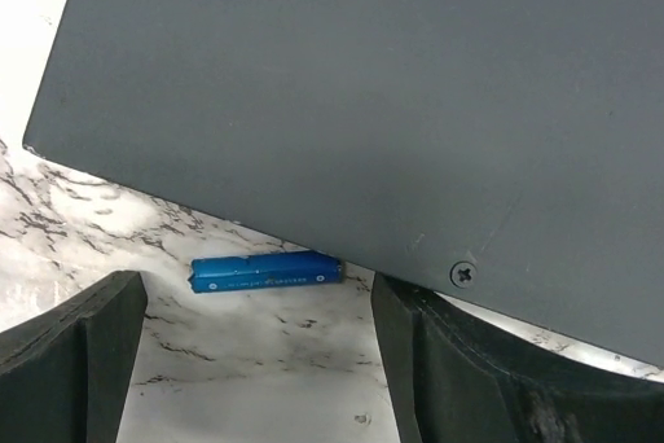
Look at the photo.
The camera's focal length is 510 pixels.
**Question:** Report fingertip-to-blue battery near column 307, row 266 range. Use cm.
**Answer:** 1.6 cm.

